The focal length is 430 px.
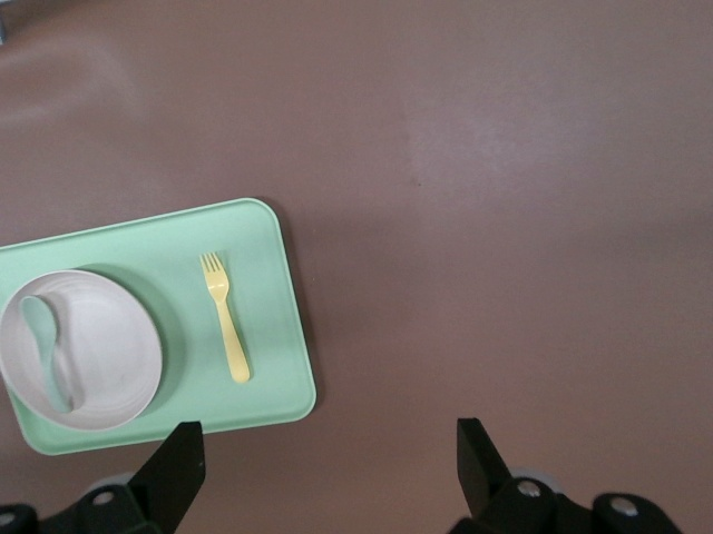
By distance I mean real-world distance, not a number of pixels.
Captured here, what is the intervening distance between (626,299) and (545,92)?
23.9 cm

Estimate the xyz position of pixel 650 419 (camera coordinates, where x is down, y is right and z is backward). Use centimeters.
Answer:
(17.4, 33.5, -49.1)

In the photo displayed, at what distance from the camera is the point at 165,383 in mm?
525

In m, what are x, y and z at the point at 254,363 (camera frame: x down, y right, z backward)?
(0.112, -0.124, -0.511)

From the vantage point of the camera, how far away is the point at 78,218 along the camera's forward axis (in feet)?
1.621

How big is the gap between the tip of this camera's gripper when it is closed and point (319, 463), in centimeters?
41.2

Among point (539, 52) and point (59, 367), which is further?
point (59, 367)

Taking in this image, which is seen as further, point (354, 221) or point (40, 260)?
point (40, 260)

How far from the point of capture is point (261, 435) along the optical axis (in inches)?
20.87

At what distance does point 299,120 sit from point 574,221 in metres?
0.312

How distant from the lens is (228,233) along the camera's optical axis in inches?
19.05

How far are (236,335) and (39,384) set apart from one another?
0.845 feet

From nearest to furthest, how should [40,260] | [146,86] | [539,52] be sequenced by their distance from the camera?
[539,52] < [146,86] < [40,260]

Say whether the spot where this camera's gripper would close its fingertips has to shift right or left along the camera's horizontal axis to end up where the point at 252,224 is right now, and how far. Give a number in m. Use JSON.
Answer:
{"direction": "left", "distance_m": 0.108}

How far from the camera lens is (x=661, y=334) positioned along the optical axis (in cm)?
47.2

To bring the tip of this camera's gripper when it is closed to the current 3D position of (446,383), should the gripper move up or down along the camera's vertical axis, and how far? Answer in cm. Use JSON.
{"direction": "down", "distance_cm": 7.4}

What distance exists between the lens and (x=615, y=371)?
484 mm

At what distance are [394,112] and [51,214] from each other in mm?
409

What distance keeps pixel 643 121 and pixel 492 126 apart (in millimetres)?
151

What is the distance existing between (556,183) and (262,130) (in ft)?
1.039

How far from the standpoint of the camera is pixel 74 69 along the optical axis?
46.4 centimetres

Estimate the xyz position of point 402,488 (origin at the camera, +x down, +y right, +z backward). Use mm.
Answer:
(273, 54, -530)

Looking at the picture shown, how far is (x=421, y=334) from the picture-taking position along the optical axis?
49.2 cm

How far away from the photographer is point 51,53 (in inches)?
18.22

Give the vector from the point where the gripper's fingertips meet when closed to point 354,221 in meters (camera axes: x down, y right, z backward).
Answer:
(-0.111, 0.006, -0.309)

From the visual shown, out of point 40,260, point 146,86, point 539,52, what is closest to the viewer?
point 539,52

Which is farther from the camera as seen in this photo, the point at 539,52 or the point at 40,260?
the point at 40,260
